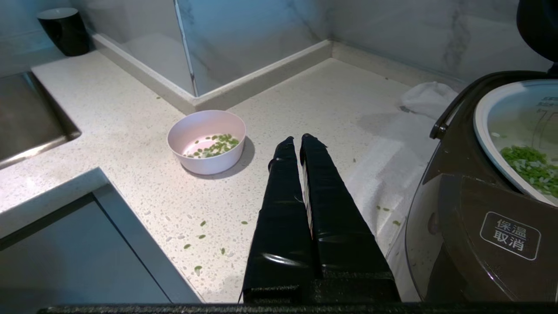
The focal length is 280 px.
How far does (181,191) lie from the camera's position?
39.8 cm

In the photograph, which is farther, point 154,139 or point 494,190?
point 154,139

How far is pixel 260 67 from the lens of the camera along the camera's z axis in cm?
57.9

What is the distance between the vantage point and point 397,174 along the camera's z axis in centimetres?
41.3

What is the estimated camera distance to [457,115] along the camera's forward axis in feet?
0.849

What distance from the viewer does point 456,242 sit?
13.6 cm

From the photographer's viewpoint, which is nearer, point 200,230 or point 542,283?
point 542,283

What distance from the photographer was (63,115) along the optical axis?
0.588 meters

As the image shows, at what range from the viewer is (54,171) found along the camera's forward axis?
0.427 metres

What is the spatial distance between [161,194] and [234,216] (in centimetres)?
11.5

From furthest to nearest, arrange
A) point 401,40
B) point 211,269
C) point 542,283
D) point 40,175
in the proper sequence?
1. point 401,40
2. point 40,175
3. point 211,269
4. point 542,283

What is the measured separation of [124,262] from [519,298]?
2.172 ft

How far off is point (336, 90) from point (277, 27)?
0.178 metres

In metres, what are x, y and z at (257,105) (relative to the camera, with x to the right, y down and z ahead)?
(-0.041, -0.106, 0.558)

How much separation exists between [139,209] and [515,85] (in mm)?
458

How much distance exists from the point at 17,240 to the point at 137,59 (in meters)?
0.397

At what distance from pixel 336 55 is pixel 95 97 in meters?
0.562

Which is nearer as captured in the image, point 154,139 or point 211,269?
point 211,269

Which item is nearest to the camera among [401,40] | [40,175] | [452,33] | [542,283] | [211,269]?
[542,283]

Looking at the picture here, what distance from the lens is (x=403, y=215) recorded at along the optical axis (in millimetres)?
362

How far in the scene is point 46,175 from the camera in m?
0.422

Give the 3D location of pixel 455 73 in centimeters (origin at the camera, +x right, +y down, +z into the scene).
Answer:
(35.9, -17.2, 55.7)

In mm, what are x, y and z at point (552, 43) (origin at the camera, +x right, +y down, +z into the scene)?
(269, -113, 270)
